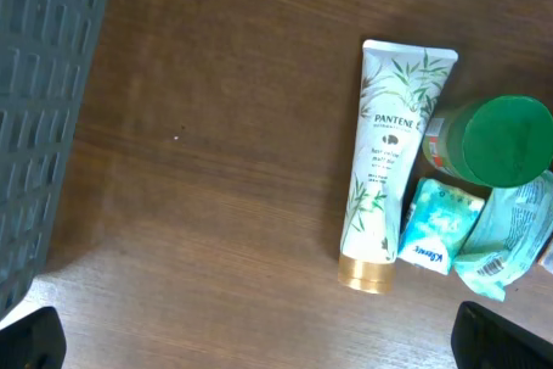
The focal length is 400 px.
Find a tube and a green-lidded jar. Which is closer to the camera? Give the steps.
Tube: pixel (407, 70), depth ≈ 32.6 cm
Green-lidded jar: pixel (491, 138), depth ≈ 27.4 cm
Compare the depths: 27.4 < 32.6
Closer: green-lidded jar
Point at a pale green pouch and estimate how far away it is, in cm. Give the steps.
Position in the image: (523, 211)
Endpoints: (477, 293), (545, 172)
Size in the image = √((545 - 477)² + (293 - 172)²) = 139 px
True size ≈ 11.9 cm
Depth = focal length × true size / size in the image = 400 × 11.9 / 139 = 34.2 cm
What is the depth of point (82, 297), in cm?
39.6
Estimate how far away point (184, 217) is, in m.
0.380
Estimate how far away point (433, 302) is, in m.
0.382
